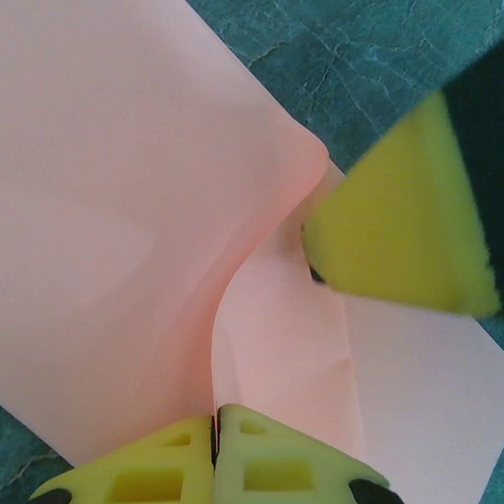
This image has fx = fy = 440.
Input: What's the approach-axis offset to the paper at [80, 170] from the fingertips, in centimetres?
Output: 2.5
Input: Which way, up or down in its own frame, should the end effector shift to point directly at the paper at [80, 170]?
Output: up
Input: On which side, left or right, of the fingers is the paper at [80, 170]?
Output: left
